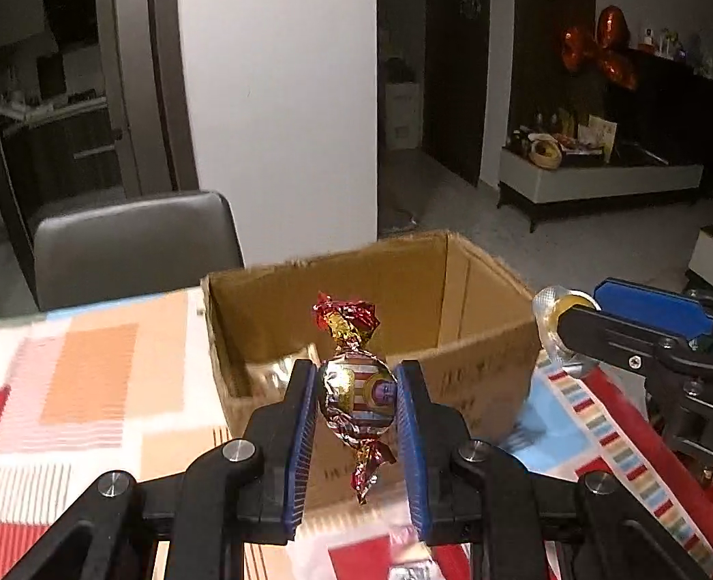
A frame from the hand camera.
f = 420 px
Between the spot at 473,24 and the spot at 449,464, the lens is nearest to the spot at 449,464.
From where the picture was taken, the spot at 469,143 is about 2.76 metres away.
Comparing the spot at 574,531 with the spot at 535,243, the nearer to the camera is the spot at 574,531.
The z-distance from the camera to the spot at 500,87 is 2.24 metres.
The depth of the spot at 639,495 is 0.29 metres.
